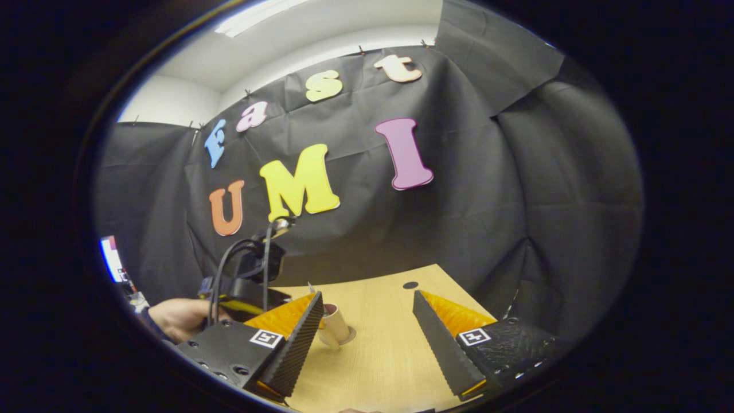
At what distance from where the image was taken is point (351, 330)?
14.00 inches

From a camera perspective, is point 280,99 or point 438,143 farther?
point 280,99

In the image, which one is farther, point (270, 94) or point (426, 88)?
point (270, 94)

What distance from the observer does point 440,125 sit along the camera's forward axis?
609mm

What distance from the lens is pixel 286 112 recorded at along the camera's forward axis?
78.6cm

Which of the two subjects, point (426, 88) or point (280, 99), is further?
point (280, 99)

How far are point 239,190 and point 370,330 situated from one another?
93.0cm

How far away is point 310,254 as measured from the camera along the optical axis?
0.717 metres

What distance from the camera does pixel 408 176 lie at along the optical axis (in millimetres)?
629

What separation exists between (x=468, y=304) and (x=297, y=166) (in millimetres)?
828

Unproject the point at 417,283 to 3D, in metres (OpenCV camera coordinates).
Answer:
(0.159, 0.270, 0.554)

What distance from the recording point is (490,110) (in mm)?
536

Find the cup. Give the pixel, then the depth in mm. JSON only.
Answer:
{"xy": [336, 322], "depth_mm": 311}

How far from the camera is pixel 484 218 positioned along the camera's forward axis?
0.595 meters

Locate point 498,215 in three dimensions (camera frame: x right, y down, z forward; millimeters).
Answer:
(493, 17, 580)

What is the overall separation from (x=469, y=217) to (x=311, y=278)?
70.8 centimetres

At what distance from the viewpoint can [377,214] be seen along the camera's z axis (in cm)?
66.8

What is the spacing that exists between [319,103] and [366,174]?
20.78 inches

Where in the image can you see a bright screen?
(112, 258)
